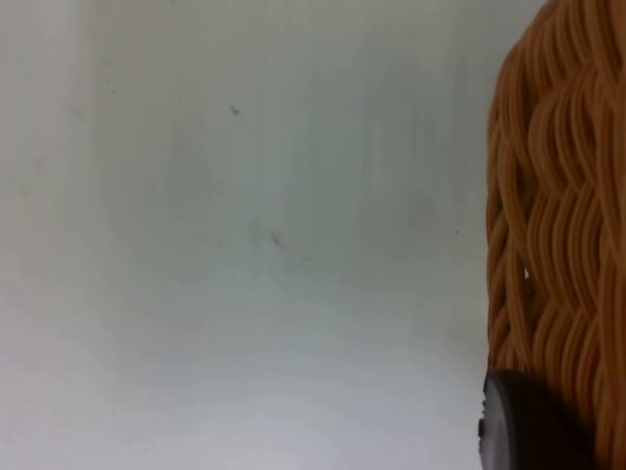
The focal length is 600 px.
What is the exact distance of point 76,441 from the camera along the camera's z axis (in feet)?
0.80

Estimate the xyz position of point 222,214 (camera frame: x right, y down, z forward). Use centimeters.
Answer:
(-4.2, -1.4, 26.9)

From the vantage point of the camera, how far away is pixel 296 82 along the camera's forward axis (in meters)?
0.28

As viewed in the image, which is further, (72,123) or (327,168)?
(327,168)

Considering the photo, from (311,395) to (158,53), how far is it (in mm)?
167

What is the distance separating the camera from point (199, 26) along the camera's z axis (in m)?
0.27

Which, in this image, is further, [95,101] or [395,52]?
[395,52]

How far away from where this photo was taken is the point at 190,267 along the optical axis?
262 mm

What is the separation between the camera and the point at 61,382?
0.24 m

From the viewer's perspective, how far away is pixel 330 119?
0.29 meters

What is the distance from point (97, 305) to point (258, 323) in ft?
0.23

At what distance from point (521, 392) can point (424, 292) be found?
0.592ft

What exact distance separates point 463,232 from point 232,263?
0.417 ft

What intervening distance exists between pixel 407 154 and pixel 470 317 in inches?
3.65

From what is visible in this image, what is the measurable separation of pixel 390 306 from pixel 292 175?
0.08m

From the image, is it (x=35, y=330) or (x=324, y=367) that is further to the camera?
(x=324, y=367)

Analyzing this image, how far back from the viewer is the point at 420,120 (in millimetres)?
312

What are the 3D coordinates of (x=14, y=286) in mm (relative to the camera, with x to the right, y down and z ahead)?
(-118, 16, 236)

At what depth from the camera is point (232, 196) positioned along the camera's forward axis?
0.27 meters

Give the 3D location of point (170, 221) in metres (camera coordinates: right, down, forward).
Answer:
(-0.063, -0.010, 0.260)

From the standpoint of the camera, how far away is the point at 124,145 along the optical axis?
25.3cm
